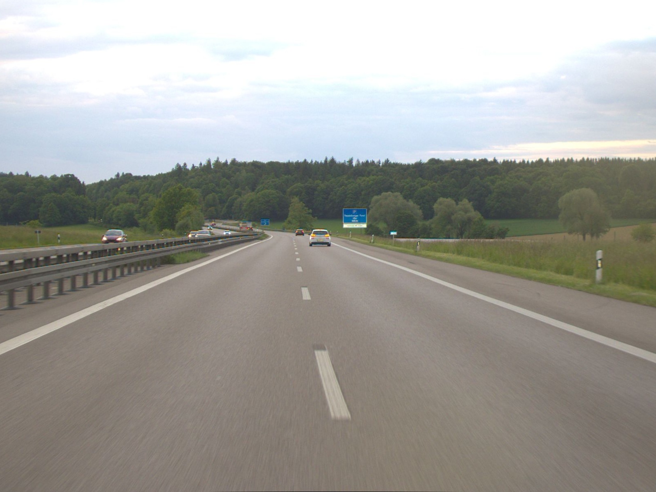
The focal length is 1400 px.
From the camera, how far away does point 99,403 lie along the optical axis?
1175 centimetres

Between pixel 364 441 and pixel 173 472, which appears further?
pixel 364 441

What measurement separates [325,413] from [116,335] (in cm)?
802

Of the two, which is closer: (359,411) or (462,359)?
(359,411)

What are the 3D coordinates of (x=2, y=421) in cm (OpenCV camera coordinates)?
(-245, 132, 1059)

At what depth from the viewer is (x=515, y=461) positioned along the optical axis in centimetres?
915

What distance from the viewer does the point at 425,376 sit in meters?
14.2

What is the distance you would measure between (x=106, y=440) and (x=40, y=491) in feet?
6.06

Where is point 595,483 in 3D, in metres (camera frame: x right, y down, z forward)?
(1.58, 1.40, 8.34)

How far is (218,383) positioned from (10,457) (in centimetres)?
436

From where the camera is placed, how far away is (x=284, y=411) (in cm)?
1137

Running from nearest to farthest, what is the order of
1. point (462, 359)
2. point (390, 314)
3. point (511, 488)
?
point (511, 488)
point (462, 359)
point (390, 314)

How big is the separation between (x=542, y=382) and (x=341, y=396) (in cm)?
231

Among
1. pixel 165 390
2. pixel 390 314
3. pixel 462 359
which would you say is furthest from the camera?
pixel 390 314

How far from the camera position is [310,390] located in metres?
12.9

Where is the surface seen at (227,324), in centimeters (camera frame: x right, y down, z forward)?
(-150, 116, 2097)

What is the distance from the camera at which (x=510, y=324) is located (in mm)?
21743

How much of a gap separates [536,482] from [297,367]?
6540 millimetres

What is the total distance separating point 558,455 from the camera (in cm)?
934

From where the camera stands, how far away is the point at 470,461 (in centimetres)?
905

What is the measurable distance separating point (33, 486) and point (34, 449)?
1303mm

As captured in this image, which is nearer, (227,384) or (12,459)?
(12,459)

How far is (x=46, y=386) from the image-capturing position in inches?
507
